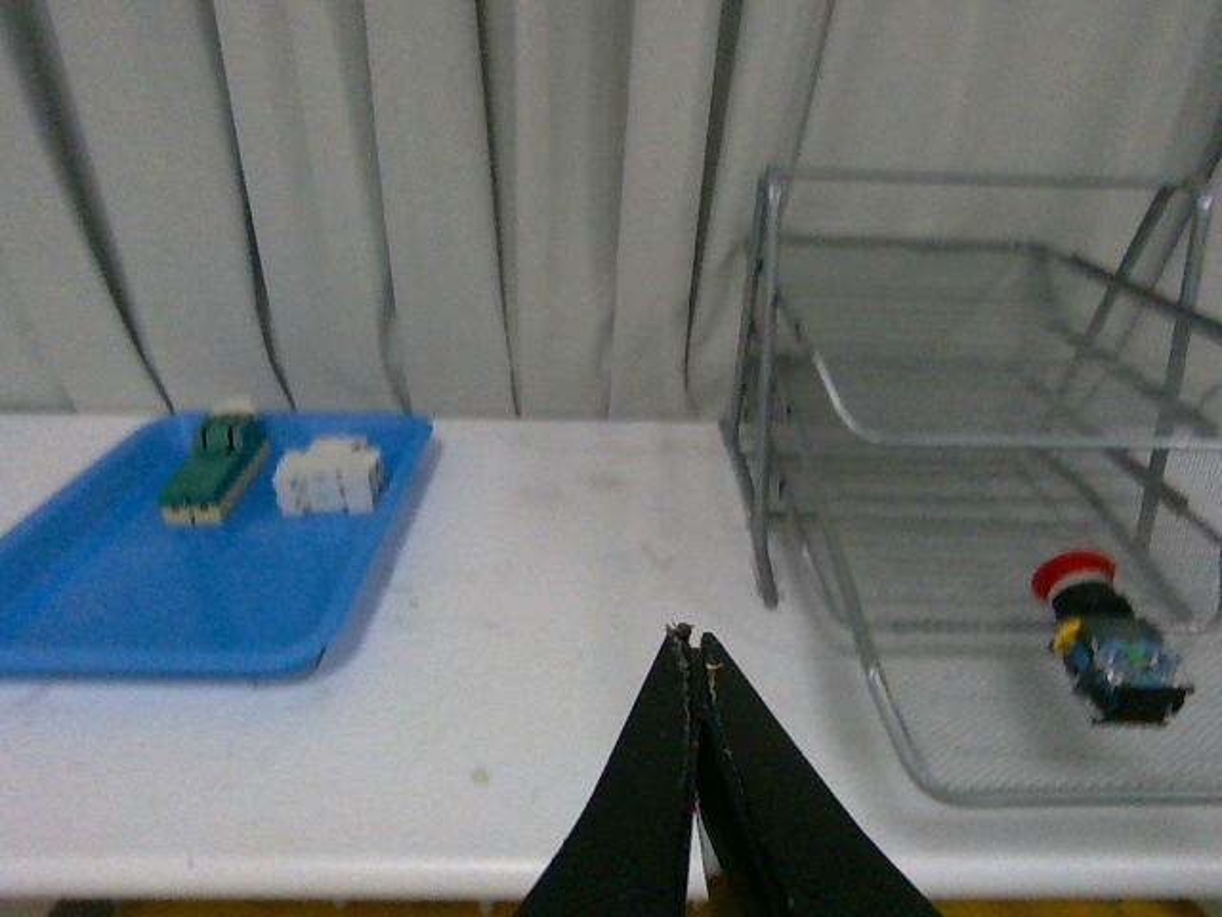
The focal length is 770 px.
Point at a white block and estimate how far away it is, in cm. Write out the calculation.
Pixel: (329, 480)
Endpoints: (273, 476), (384, 473)
Size in pixels = √((384 − 273)² + (476 − 473)²) = 111 px
True size ≈ 8.1 cm
Depth = focal length × true size / size in pixels = 770 × 8.1 / 111 = 56.2 cm
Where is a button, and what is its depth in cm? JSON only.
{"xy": [1106, 640], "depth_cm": 31.8}
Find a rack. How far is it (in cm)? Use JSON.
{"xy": [764, 497], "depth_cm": 51.7}
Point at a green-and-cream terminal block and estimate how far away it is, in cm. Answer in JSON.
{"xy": [216, 465], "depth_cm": 60.6}
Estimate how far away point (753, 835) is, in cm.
6.7
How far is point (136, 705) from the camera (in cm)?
42.5
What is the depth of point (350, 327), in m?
0.675
